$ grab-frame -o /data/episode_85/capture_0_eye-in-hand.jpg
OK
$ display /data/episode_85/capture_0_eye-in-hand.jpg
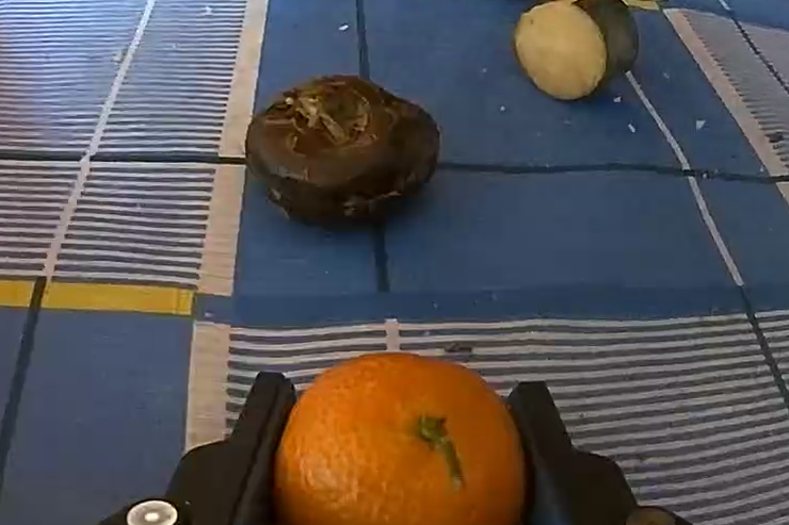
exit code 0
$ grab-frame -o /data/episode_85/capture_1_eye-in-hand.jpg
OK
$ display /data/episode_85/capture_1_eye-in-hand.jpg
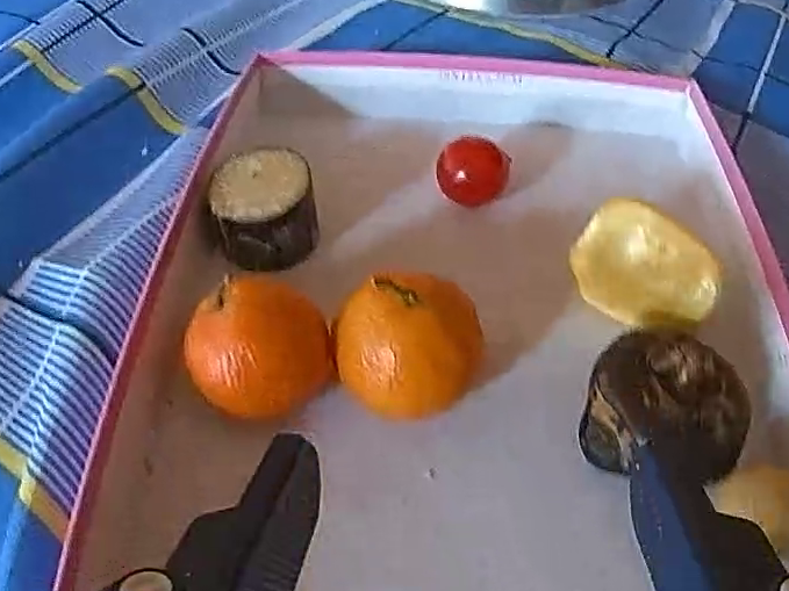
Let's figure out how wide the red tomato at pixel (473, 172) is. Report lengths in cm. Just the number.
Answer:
2.7
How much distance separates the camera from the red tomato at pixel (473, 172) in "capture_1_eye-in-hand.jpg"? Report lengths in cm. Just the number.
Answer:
25.1
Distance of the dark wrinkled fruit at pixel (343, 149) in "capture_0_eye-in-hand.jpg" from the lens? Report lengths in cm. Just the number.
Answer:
14.5
